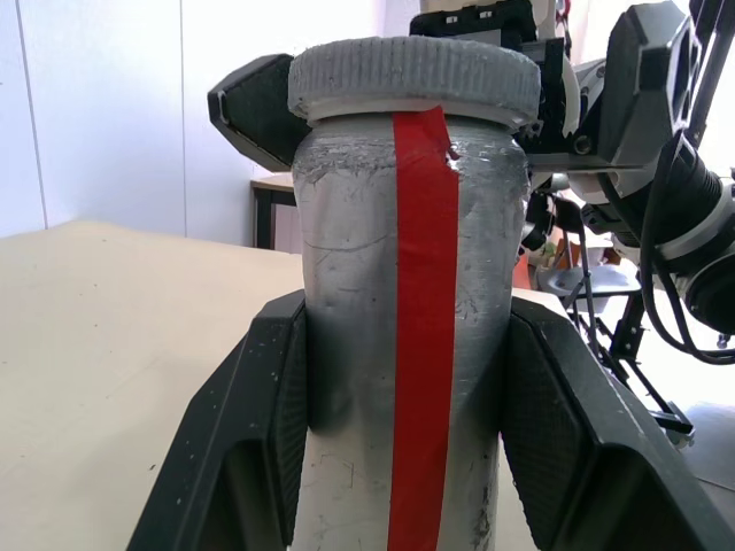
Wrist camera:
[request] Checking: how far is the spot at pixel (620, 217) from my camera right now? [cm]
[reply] 27.5 centimetres
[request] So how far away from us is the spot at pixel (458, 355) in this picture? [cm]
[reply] 7.4 centimetres
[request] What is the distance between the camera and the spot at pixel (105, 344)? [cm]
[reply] 42.1 centimetres
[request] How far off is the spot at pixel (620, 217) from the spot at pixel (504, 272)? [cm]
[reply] 24.0 centimetres
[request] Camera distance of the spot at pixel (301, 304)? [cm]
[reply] 8.8 centimetres
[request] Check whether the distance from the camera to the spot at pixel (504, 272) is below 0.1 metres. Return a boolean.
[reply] True
